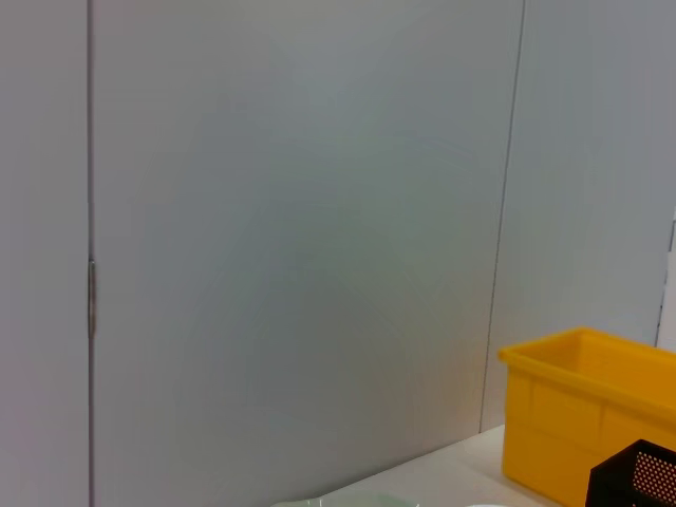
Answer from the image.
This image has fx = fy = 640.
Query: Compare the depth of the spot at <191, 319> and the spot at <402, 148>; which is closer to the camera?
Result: I'd say the spot at <191, 319>.
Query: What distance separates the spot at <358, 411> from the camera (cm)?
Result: Close to 55.8 cm.
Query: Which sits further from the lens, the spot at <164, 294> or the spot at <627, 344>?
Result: The spot at <627, 344> is further away.
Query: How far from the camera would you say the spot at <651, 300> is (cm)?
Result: Its depth is about 89.9 cm.
